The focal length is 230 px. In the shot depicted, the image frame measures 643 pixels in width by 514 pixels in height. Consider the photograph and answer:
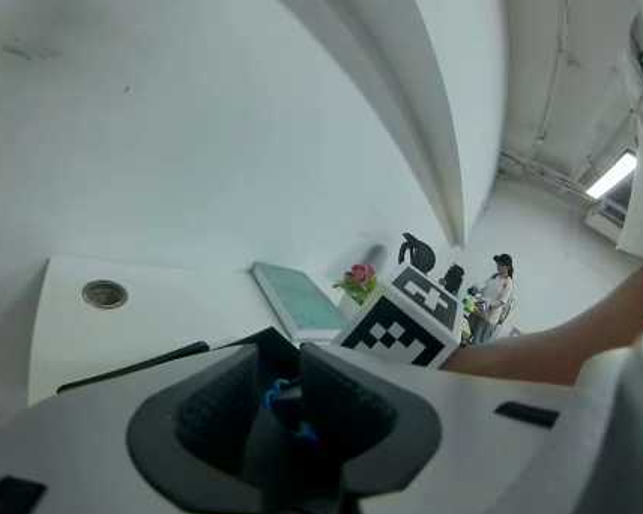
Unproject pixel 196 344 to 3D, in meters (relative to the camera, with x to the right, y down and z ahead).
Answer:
(-0.111, 0.083, 0.181)

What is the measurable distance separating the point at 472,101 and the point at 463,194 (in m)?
0.715

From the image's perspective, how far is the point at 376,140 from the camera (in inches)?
26.36

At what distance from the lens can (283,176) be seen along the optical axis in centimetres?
48.8

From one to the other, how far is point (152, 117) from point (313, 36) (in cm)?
35.6

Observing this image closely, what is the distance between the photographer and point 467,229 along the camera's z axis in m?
2.595

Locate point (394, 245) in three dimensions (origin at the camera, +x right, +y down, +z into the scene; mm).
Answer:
(418, -61, 1299)

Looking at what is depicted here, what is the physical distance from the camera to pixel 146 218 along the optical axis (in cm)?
31.5

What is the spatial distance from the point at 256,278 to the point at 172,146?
0.356m

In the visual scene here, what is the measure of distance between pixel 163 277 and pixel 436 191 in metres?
1.551

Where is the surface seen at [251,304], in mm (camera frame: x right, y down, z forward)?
(-140, 99, 444)

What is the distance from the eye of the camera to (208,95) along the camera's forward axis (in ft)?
0.928

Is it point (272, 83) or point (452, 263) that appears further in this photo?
point (452, 263)

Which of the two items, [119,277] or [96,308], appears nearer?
[96,308]

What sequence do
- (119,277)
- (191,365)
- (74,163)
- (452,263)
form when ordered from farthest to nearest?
(452,263) > (119,277) > (74,163) > (191,365)

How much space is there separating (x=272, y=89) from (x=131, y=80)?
24.8 centimetres

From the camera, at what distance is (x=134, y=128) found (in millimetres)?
231

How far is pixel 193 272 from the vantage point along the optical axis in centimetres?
42.5

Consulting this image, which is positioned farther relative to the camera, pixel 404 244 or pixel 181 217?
pixel 404 244

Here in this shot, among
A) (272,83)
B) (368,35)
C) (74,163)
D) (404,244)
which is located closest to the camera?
(74,163)

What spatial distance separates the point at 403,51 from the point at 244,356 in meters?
0.721

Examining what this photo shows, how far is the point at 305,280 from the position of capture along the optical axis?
620 mm

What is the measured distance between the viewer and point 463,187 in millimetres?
1286
